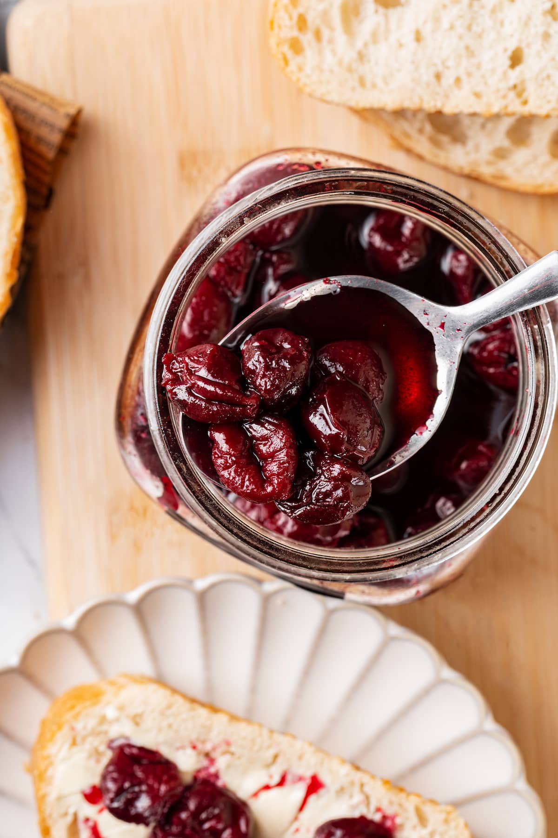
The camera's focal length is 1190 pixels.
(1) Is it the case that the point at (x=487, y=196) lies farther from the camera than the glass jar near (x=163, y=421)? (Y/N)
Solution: Y
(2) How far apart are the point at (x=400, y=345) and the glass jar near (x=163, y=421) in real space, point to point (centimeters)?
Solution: 5.0 cm
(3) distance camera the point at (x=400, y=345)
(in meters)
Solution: 0.243 m
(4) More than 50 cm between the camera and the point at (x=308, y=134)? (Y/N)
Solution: N
